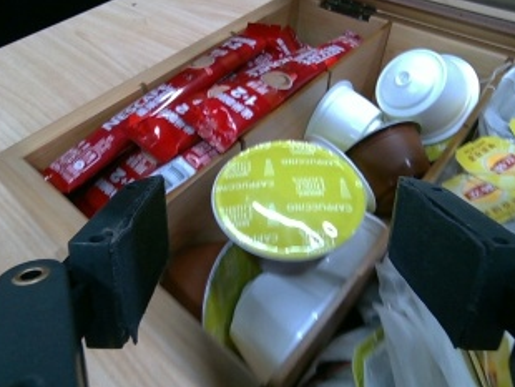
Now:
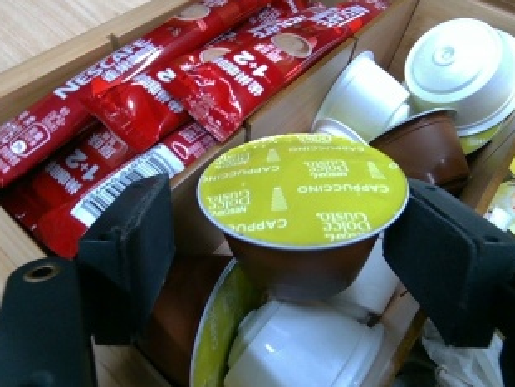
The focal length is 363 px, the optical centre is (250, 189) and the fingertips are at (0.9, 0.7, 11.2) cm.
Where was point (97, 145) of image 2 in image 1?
[132, 165]
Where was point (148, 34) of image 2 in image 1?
[169, 80]
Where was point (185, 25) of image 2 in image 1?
[196, 72]
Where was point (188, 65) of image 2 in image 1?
[198, 100]
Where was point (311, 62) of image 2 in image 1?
[292, 92]
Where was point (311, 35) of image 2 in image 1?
[293, 72]
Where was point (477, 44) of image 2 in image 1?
[426, 68]
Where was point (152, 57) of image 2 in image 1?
[172, 96]
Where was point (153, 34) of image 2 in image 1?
[173, 80]
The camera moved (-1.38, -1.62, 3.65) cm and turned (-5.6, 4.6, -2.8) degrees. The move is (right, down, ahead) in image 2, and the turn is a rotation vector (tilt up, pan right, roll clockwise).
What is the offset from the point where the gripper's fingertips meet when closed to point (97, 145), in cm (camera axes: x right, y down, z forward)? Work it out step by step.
Same point in image 1: (132, 165)
Lens distortion: small
Without the rotation = (132, 165) rotated by (5.6, -4.6, 2.8) degrees = (99, 121)
Parallax in y = 121 - 145 = -24 px
Pixels from centre = 121 - 189 = -68 px
Depth = (focal length · move down - pixels from centre · move ahead) / parallax = (363 · (-1.62) - (-68) · 3.65) / (-24) = (-588.06 - (-248.2)) / (-24) = -339.86 / (-24) = 14.2 cm
Right of the camera = (x - centre x) · depth / focal length = (97 - 250) · 14.2 / 363 = -6.0 cm
Down from the camera = (y - centre y) · depth / focal length = (145 - 189) · 14.2 / 363 = -1.7 cm
Offset = (right, down, depth) - fingertips = (-6.0, -1.7, 14.2) - (0.9, 0.7, 11.2) = (-6.9, -2.4, 3.0) cm
Would closing now pinch that exact spot? no
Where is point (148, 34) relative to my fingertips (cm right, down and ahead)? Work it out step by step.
Same point in image 1: (169, 80)
Lens distortion: small
Without the rotation = (169, 80) rotated by (5.6, -4.6, 2.8) degrees = (141, 32)
Parallax in x = 141 - 148 = -7 px, too small to triangulate
Depth ≈ 14.0 cm
Right of the camera = (x - centre x) · depth / focal length = (148 - 250) · 14.0 / 363 = -3.9 cm
Down from the camera = (y - centre y) · depth / focal length = (34 - 189) · 14.0 / 363 = -6.0 cm
Offset = (right, down, depth) - fingertips = (-3.9, -6.0, 14.0) - (0.9, 0.7, 11.2) = (-4.8, -6.7, 2.8) cm
Would closing now pinch that exact spot? no
